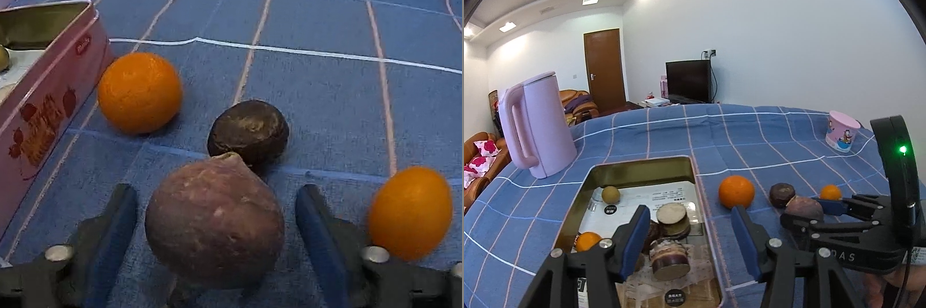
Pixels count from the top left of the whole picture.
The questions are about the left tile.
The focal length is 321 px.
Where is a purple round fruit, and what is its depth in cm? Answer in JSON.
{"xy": [216, 227], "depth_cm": 8.9}
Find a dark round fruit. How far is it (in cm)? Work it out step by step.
Pixel: (248, 133)
Endpoints: (215, 121), (286, 145)
Span in the image = √((286 - 215)² + (145 - 121)²) = 75 px
Real span ≈ 3.5 cm
Depth = focal length · real span / span in the image = 321 · 3.5 / 75 = 15.0 cm
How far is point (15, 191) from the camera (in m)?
0.146
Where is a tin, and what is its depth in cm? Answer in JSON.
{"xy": [28, 144], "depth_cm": 15.6}
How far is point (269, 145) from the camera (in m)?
0.135
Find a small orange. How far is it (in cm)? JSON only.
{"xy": [410, 219], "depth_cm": 9.5}
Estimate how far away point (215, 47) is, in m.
0.221
